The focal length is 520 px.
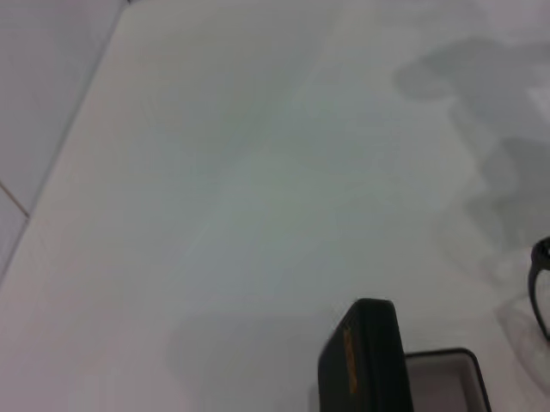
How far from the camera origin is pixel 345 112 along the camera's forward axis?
18.96 inches

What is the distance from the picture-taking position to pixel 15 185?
0.451 m

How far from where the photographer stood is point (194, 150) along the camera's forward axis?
1.620 ft

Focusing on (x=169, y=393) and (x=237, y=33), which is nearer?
(x=169, y=393)

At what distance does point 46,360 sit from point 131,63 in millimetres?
361

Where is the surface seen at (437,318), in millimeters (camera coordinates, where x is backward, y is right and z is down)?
(-343, 110, 72)

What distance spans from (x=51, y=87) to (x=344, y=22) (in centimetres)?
31.0

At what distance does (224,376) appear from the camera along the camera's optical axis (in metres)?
0.348

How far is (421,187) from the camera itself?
0.414 m

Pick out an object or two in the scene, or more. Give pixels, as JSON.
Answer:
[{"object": "lid", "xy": [365, 360]}]

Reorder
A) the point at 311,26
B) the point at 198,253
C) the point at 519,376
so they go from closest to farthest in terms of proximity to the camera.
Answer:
the point at 519,376 < the point at 198,253 < the point at 311,26

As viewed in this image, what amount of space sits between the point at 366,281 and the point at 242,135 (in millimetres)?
195

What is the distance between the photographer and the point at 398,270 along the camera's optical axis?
0.372 meters

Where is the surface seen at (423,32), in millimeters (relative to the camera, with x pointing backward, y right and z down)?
(-529, 154, -177)

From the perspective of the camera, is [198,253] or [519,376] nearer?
[519,376]

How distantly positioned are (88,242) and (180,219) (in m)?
0.082

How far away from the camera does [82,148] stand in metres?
0.531

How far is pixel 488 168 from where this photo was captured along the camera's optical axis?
416 millimetres
